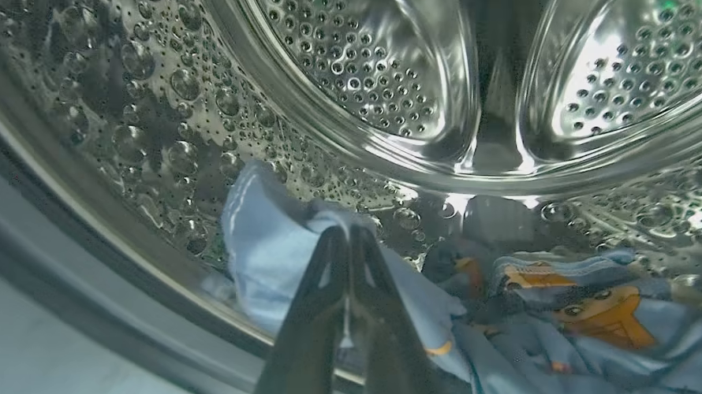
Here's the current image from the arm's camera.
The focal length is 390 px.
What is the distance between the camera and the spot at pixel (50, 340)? 14.1 centimeters
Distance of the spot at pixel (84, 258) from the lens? 16.1 centimeters
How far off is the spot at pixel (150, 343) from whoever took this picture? 16.4 centimeters
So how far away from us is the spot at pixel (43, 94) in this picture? 17.0 centimeters
